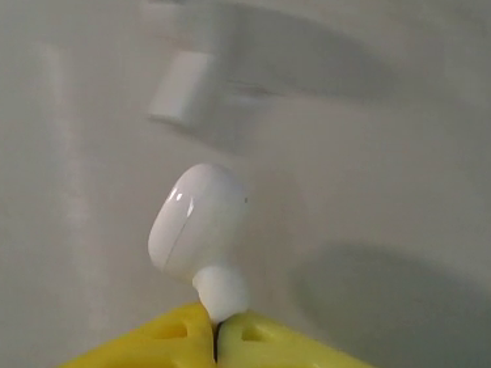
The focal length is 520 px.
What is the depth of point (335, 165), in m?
0.103
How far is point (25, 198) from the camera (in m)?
0.115
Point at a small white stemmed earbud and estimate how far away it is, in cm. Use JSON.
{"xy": [203, 212], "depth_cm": 9.1}
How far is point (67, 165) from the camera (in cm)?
11.5
